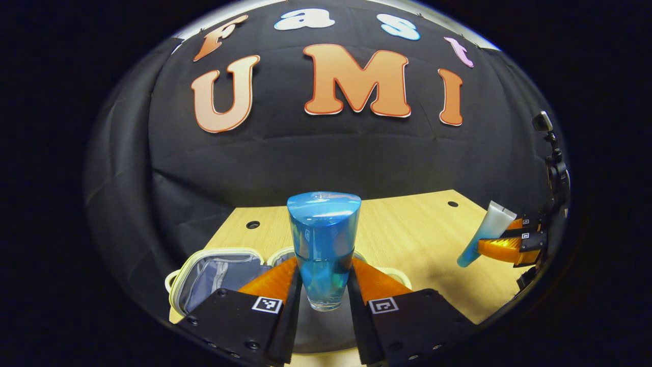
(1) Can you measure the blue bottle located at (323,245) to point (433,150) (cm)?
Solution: Between the blue bottle located at (323,245) and point (433,150), the distance is 74.8 cm.
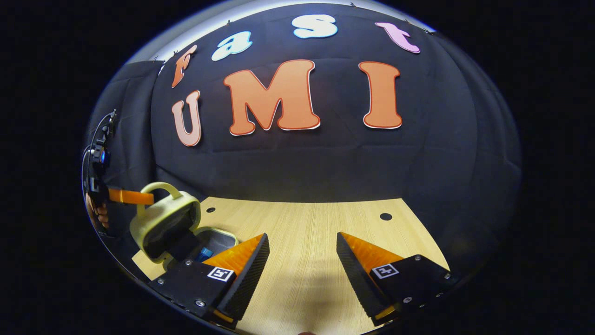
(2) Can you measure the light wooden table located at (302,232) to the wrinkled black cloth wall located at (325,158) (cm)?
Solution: Between the light wooden table located at (302,232) and the wrinkled black cloth wall located at (325,158), the distance is 31.2 cm.
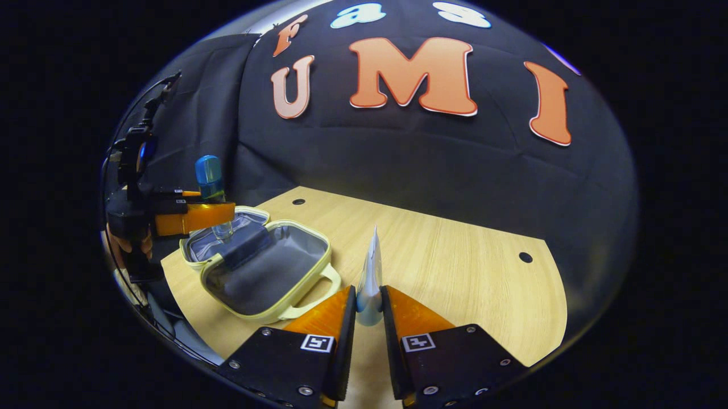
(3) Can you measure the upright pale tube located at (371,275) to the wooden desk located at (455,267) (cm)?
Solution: Between the upright pale tube located at (371,275) and the wooden desk located at (455,267), the distance is 33.8 cm.
